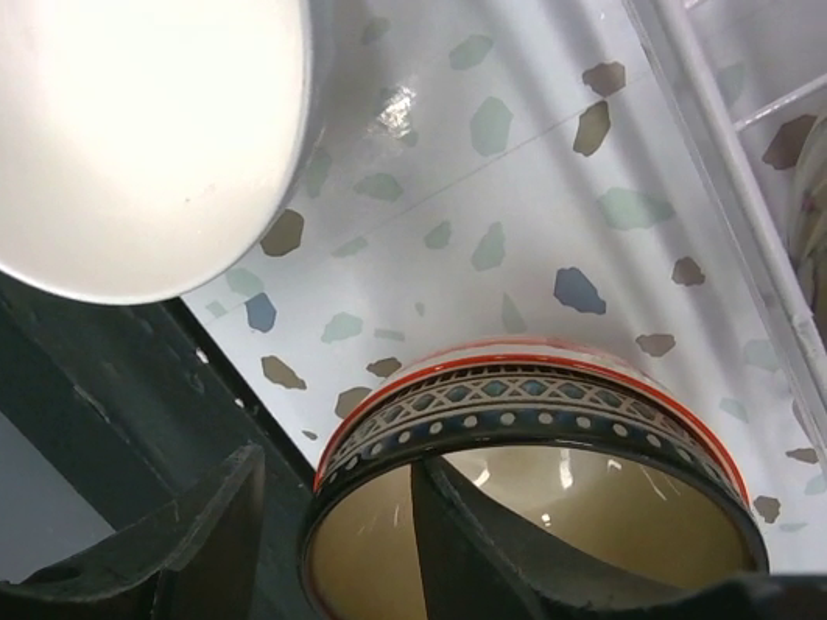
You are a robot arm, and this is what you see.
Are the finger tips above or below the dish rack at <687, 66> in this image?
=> In the image, the finger tips are below the dish rack at <687, 66>.
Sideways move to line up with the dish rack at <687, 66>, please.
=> Maybe 87 millimetres to the right.
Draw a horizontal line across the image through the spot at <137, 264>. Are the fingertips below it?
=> Yes.
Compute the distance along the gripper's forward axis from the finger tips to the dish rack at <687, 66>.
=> About 74 millimetres, forward only.
